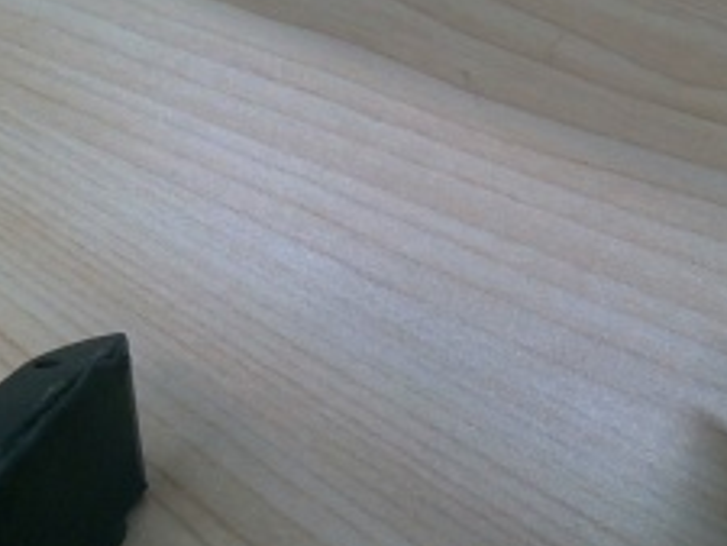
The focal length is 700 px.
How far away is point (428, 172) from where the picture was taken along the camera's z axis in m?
0.128

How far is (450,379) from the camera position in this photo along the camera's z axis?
10.8 centimetres

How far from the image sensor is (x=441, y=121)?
0.134 metres

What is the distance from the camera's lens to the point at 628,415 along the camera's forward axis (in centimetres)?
10.4

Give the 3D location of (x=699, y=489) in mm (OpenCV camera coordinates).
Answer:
(49, 32, 98)

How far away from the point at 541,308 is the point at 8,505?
0.081 meters

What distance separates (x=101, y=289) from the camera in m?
0.119

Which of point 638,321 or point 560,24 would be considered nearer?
point 638,321

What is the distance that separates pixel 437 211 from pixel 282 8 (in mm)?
60

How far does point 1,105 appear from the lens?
0.457ft

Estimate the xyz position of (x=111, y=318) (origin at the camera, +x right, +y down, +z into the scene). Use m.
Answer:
(-0.041, 0.008, 0.116)

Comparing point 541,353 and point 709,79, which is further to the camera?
point 709,79

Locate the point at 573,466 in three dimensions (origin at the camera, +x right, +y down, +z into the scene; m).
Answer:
(0.031, 0.029, 0.101)

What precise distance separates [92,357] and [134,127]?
0.070 metres

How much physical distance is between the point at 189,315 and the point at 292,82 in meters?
0.052

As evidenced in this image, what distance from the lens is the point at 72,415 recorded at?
71 mm

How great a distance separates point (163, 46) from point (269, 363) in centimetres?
7.4

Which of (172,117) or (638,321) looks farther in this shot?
(172,117)

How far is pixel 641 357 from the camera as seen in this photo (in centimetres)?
10.9

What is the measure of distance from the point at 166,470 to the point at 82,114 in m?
0.072

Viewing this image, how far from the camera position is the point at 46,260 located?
12.2cm
